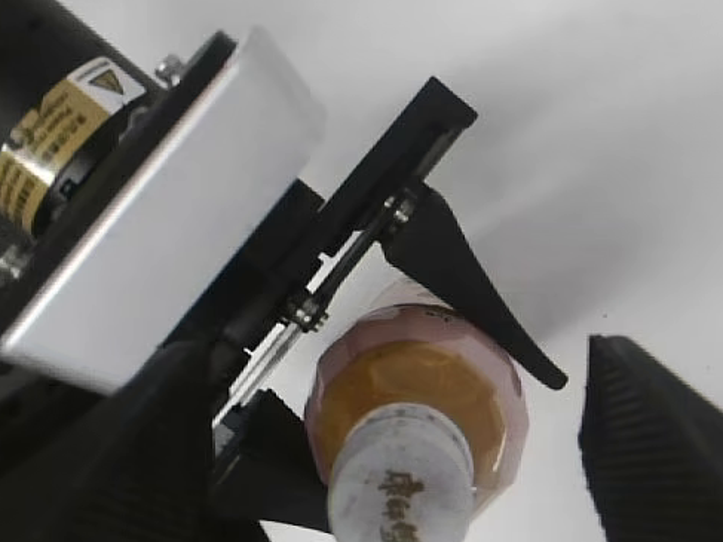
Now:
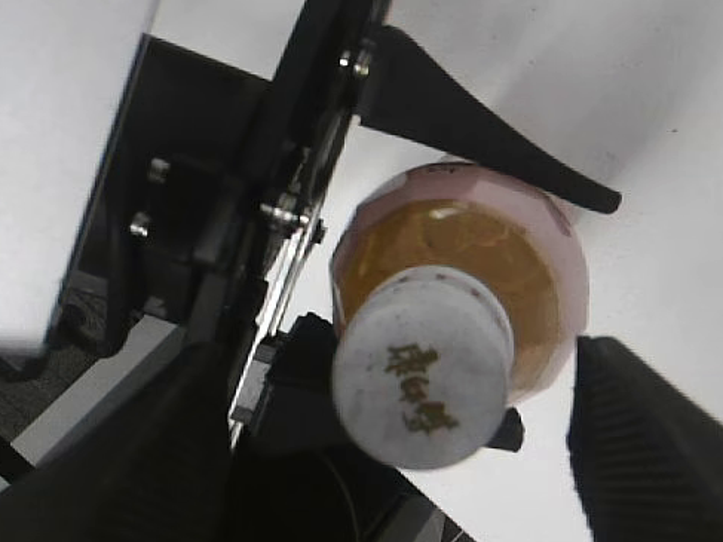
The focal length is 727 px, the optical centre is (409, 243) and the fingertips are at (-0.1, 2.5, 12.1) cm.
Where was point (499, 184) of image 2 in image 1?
[479, 342]
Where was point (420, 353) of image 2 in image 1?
[410, 481]
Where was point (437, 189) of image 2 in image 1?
[432, 334]
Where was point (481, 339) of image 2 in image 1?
[458, 482]
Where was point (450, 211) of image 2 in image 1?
[441, 358]
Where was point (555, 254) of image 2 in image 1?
[511, 415]
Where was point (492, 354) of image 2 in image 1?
[462, 496]
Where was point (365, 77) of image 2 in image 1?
[403, 224]
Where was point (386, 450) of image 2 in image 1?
out of view
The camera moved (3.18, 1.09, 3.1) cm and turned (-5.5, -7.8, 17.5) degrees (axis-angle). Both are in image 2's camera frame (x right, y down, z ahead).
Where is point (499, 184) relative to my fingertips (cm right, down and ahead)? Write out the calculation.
In image 1: (479, 342)
Lens distortion: small
Corrected for the turn = (479, 342) rotated by (5.5, 7.8, -17.5) degrees = (595, 233)
Shift in x = 595 - 499 = 96 px
Pixels from centre = 595 - 409 = 186 px
Depth = (focal length * move right - pixels from centre * move ahead) / shift = (727 * 3.18 - 186 * 3.1) / 96 = (2311.86 - 576.6) / 96 = 1735.26 / 96 = 18.1 cm
Right of the camera = (x - centre x) * depth / focal length = (499 - 409) * 18.1 / 727 = 2.2 cm
Down from the camera = (y - centre y) * depth / focal length = (184 - 243) * 18.1 / 727 = -1.5 cm
Offset = (right, down, depth) - fingertips = (2.2, -1.5, 18.1) - (-0.1, 2.5, 12.1) = (2.3, -4.0, 6.0) cm
Between the fingers? no
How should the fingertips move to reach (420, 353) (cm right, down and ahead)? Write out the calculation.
In image 1: (410, 481)
Lens distortion: small
Corrected for the turn = (410, 481) rotated by (5.5, 7.8, -17.5) degrees = (568, 384)
Shift in x = 568 - 420 = 148 px
Pixels from centre = 568 - 409 = 159 px
Depth = (focal length * move right - pixels from centre * move ahead) / shift = (727 * 3.18 - 159 * 3.1) / 148 = (2311.86 - 492.9) / 148 = 1818.96 / 148 = 12.3 cm
Right of the camera = (x - centre x) * depth / focal length = (420 - 409) * 12.3 / 727 = 0.2 cm
Down from the camera = (y - centre y) * depth / focal length = (353 - 243) * 12.3 / 727 = 1.9 cm
Offset = (right, down, depth) - fingertips = (0.2, 1.9, 12.3) - (-0.1, 2.5, 12.1) = (0.3, -0.6, 0.2) cm
Between the fingers? yes
